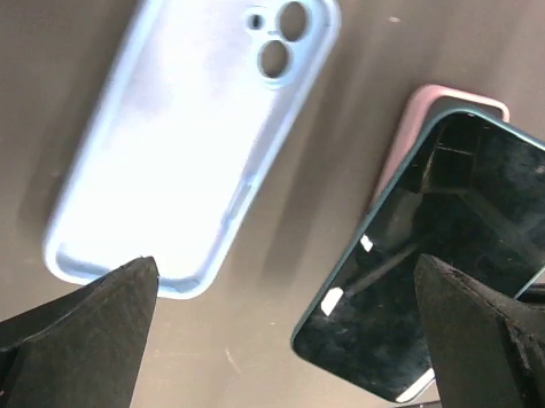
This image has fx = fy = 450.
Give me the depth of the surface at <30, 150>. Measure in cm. About 17 cm.
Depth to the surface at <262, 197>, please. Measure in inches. About 9 in.
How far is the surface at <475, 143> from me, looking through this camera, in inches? About 6 in.
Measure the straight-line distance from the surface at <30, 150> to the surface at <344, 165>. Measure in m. About 0.15 m.
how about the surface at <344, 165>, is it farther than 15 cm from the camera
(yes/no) Yes.
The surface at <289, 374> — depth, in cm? About 31 cm.
